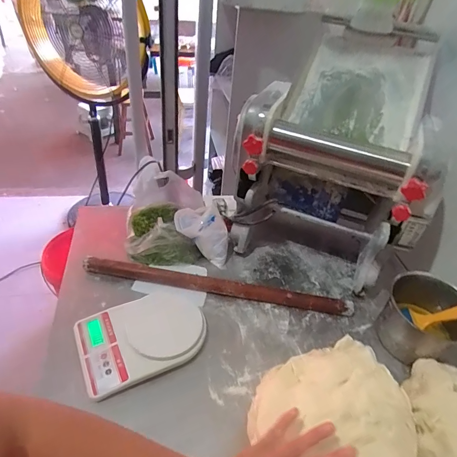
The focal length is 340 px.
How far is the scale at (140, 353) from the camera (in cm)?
62.0
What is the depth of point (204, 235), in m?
0.740
